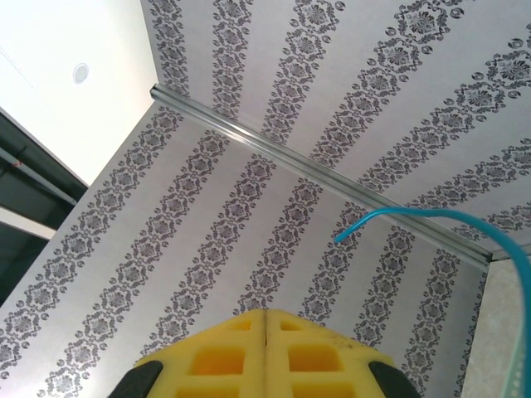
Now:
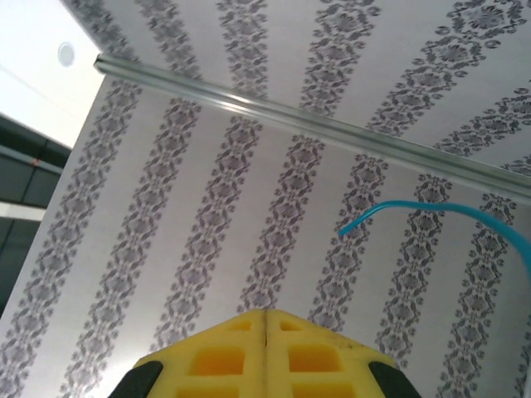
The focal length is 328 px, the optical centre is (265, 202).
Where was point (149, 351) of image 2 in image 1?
[150, 339]
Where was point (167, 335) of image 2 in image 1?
[168, 326]
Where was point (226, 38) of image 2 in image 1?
[273, 95]
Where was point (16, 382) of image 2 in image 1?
[14, 351]
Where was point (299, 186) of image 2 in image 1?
[298, 218]
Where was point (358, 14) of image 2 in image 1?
[374, 100]
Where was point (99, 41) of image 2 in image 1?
[163, 74]
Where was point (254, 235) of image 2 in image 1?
[257, 251]
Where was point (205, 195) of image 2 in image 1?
[221, 211]
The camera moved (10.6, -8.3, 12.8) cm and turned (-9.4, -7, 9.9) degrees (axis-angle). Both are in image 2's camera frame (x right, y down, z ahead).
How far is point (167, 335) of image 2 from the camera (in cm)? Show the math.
Match in image 1: (168, 326)
Lens distortion: small
With the camera's turn undone = (168, 326) rotated by (9.4, 7, -9.9) degrees = (230, 276)
Disparity in x = 230 - 167 = 63 px
Pixels from centre = 230 - 265 = -35 px
Depth = (focal length * move right - pixels from centre * move ahead) / disparity = (328 * 10.6 - (-35) * 12.8) / 63 = (3476.8 - (-448)) / 63 = 3924.8 / 63 = 62.3 cm
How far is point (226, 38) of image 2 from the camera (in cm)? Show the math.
Match in image 1: (273, 95)
Lens distortion: small
With the camera's turn undone = (273, 95) rotated by (9.4, 7, -9.9) degrees = (290, 27)
Disparity in x = 290 - 226 = 64 px
Pixels from centre = 290 - 265 = 25 px
Depth = (focal length * move right - pixels from centre * move ahead) / disparity = (328 * 10.6 - 25 * 12.8) / 64 = (3476.8 - 320) / 64 = 3156.8 / 64 = 49.3 cm
